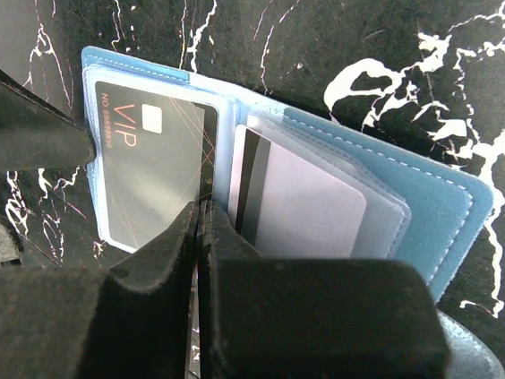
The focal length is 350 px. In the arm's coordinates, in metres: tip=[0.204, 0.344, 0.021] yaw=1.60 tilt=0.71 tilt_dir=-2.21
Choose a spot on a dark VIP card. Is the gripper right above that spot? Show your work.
Dark VIP card: pixel (158, 137)
Where the gripper would land: (210, 199)
Offset right in the image ≈ -0.017 m
Offset up in the image ≈ 0.030 m
Image right, in the arm's axes = (cos(yaw), sin(yaw)) = (cos(1.60), sin(1.60)) = (-0.029, 1.000)
Image up, in the arm's axes = (-sin(yaw), cos(yaw)) = (-1.000, -0.029)
Move = offset right × image right + offset up × image up = -0.017 × (-0.029, 1.000) + 0.030 × (-1.000, -0.029) = (-0.030, -0.018) m
Goal = tip + move = (0.204, 0.344) + (-0.030, -0.018) = (0.174, 0.326) m
Distance to move = √((-0.030)² + (-0.018)²) = 0.035 m
Lined up (within 0.02 m)? 0.035 ≥ 0.02, so no
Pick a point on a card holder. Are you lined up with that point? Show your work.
Card holder: pixel (445, 203)
Where the gripper would land: (210, 199)
Offset right in the image ≈ 0.083 m
Offset up in the image ≈ 0.030 m
Image right, in the arm's axes = (cos(yaw), sin(yaw)) = (cos(1.60), sin(1.60)) = (-0.029, 1.000)
Image up, in the arm's axes = (-sin(yaw), cos(yaw)) = (-1.000, -0.029)
Move = offset right × image right + offset up × image up = 0.083 × (-0.029, 1.000) + 0.030 × (-1.000, -0.029) = (-0.032, 0.082) m
Goal = tip + move = (0.204, 0.344) + (-0.032, 0.082) = (0.172, 0.426) m
Distance to move = √((-0.032)² + 0.082²) = 0.088 m
Lined up (within 0.02 m)? 0.088 ≥ 0.02, so no
